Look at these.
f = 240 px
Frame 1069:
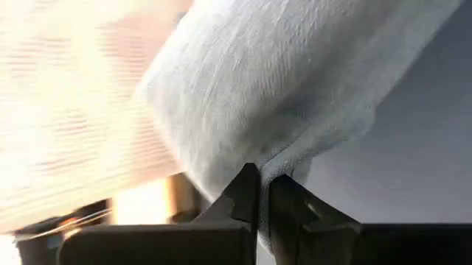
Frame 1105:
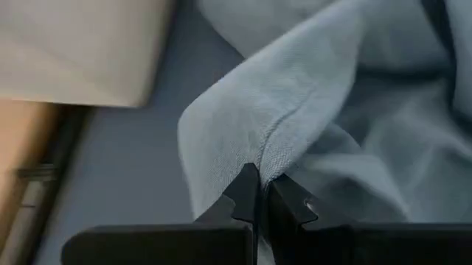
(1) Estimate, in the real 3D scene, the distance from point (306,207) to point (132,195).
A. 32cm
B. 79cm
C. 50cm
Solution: A
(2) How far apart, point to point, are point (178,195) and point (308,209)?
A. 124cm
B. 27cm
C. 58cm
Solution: B
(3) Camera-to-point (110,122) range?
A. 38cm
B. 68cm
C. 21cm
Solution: A
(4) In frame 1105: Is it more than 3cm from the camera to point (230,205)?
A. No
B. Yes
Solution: B
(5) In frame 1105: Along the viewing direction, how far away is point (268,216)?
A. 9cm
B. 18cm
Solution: A
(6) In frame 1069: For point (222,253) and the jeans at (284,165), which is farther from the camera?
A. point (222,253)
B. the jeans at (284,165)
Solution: B
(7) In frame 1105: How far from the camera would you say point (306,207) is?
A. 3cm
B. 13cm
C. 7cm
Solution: C
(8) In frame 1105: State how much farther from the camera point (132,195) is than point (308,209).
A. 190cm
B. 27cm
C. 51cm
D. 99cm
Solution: B
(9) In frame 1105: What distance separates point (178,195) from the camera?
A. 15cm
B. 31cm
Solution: B
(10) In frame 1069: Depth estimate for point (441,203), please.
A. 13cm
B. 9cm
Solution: A
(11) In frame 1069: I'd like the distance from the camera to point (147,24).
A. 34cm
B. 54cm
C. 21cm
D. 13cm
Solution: C
